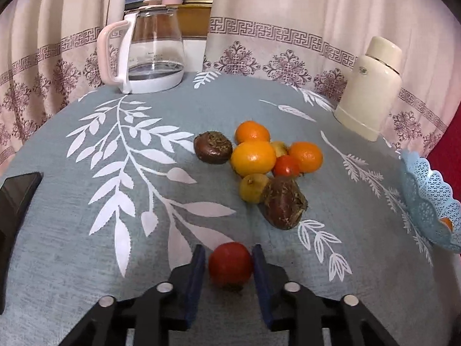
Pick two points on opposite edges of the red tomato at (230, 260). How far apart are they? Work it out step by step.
True size ~ 2.7 cm
Endpoints: (230, 242), (230, 287)
Apparent size = 287 - 242 = 45 px
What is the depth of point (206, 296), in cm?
11.4
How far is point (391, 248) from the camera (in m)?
0.154
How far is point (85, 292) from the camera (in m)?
0.096
